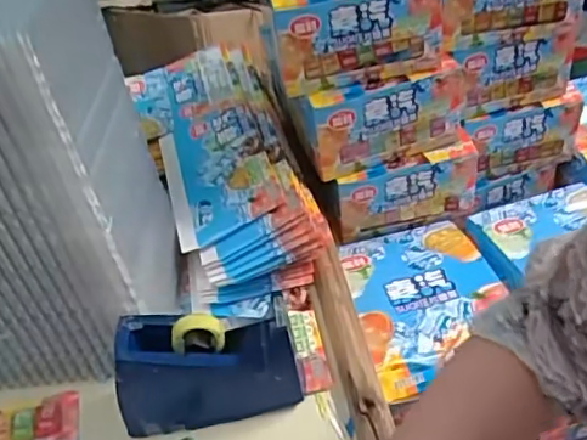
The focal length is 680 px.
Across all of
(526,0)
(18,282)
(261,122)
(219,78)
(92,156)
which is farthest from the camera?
(219,78)

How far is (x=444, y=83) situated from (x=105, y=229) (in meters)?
0.350

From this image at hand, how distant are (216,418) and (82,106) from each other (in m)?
0.266

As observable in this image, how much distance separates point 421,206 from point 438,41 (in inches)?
6.99

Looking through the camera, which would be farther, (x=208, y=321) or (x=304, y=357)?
(x=304, y=357)

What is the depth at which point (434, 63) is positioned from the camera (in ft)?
2.072

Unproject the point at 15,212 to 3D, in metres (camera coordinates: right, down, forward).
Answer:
(-0.180, -0.005, 0.458)

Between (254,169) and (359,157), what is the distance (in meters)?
0.103

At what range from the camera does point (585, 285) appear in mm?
340

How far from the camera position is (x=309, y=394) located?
1.766 feet

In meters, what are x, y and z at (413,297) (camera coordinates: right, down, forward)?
(0.113, 0.073, 0.628)

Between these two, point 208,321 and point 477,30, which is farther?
point 477,30

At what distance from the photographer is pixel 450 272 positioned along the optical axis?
64.6 cm

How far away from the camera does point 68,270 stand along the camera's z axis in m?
0.492

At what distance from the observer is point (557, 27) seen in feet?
2.182

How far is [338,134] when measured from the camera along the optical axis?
2.111 ft

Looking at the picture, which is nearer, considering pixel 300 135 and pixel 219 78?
pixel 300 135

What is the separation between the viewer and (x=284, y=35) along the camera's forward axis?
0.592m

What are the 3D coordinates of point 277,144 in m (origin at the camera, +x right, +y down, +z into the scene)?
(-0.015, -0.076, 0.683)

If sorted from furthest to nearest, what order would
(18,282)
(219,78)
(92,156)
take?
1. (219,78)
2. (92,156)
3. (18,282)

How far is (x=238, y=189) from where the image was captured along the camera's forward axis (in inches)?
25.48

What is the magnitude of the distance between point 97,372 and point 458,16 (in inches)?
17.87
